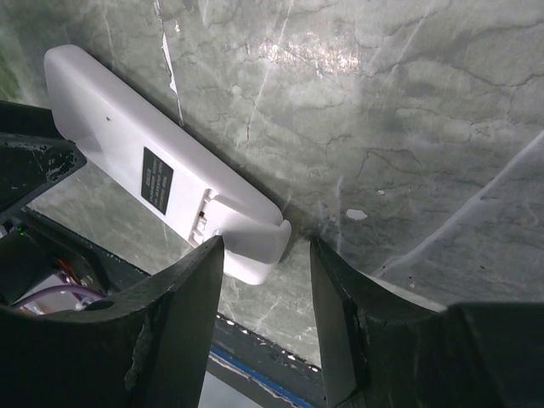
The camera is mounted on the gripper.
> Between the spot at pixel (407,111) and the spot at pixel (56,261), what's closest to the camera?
the spot at pixel (407,111)
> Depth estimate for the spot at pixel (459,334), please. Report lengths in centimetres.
about 3.2 centimeters
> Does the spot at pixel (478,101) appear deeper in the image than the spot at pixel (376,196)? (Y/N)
N
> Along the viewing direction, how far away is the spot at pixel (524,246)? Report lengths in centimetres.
about 10.2 centimeters
